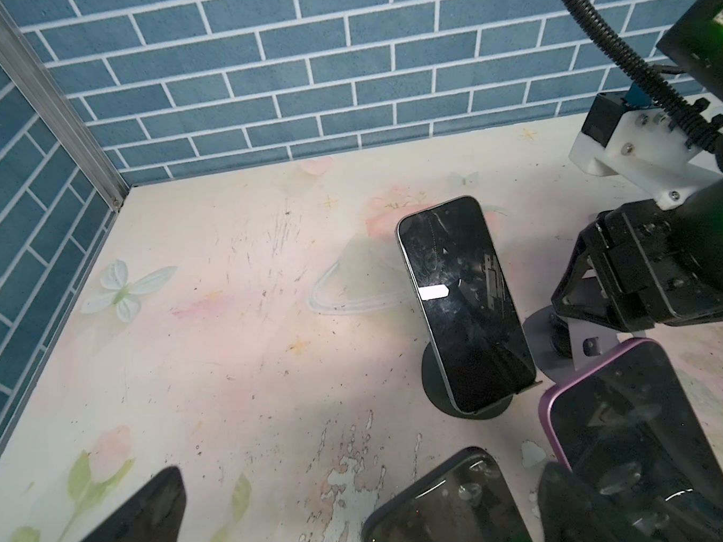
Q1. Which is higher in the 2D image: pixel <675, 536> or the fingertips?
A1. the fingertips

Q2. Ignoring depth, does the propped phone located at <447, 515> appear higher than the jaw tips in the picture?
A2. no

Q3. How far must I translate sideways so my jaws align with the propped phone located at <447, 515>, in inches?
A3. right: 1.6 inches

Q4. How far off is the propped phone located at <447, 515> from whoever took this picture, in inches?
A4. 6.4 inches

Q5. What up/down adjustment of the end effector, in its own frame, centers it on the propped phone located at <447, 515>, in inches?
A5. down: 3.0 inches

